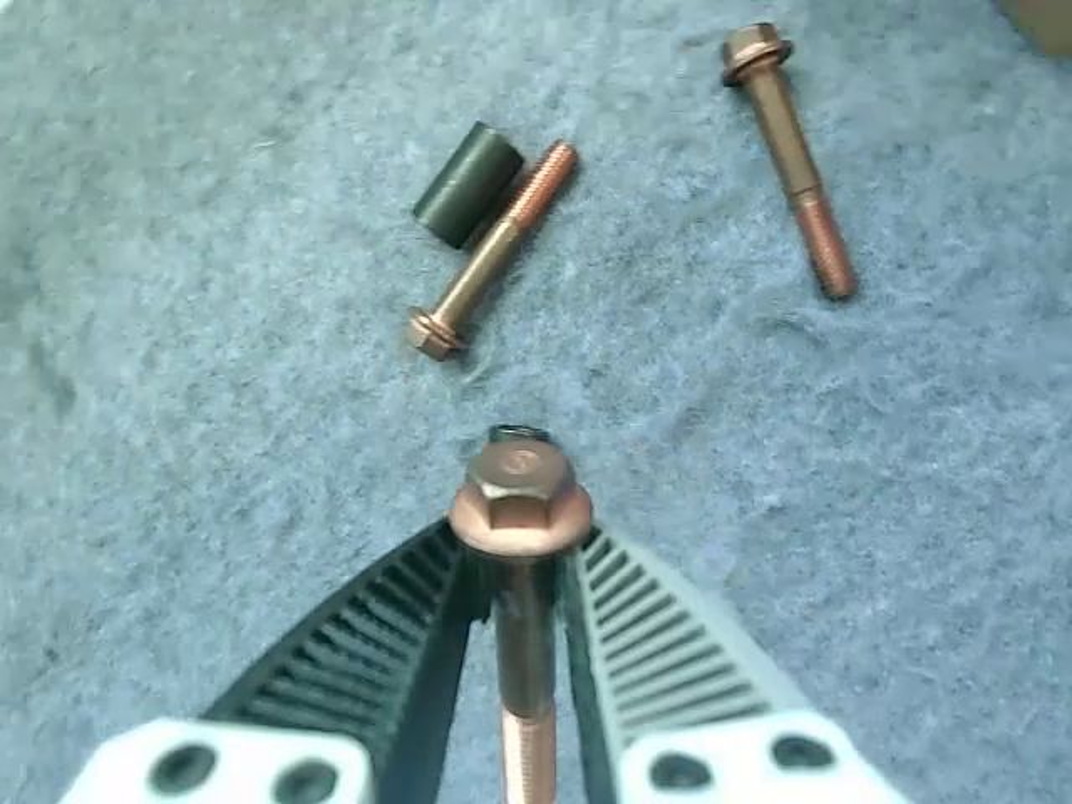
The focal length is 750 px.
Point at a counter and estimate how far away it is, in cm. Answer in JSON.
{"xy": [203, 421], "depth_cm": 25.4}
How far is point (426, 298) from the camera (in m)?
0.236
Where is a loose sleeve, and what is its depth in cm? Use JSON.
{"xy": [471, 183], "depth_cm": 21.7}
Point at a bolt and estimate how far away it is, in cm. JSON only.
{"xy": [521, 555], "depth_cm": 11.5}
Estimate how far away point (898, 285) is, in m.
0.208
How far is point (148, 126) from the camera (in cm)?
25.5
